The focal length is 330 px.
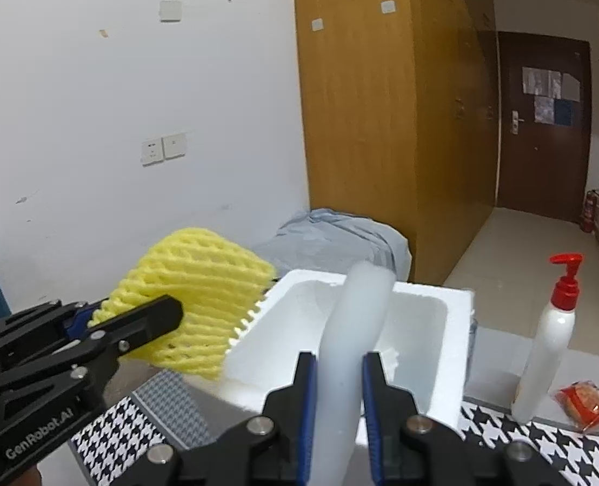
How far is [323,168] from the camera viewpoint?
5.257 ft

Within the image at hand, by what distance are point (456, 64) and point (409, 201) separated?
968 millimetres

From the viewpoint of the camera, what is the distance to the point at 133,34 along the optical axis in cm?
85.6

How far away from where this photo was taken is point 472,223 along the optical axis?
235.3 centimetres

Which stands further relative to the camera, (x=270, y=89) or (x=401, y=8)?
(x=270, y=89)

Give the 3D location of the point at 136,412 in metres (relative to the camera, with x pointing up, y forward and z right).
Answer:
(-0.219, 0.365, -0.228)

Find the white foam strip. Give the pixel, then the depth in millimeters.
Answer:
(356, 319), 131 millimeters

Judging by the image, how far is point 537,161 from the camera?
9.111 ft

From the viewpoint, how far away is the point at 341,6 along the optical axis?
3.933 feet

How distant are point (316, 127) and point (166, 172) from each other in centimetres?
76.7

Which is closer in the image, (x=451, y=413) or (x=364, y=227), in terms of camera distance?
(x=451, y=413)

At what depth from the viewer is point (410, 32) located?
3.520 feet

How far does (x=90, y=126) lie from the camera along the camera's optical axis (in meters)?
0.844

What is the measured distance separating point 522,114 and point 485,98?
918mm

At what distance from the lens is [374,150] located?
4.552 ft

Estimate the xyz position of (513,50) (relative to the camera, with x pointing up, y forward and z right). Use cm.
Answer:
(212.3, 250.5, 213.6)

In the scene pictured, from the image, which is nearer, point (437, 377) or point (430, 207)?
point (437, 377)

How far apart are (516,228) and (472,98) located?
144.5cm
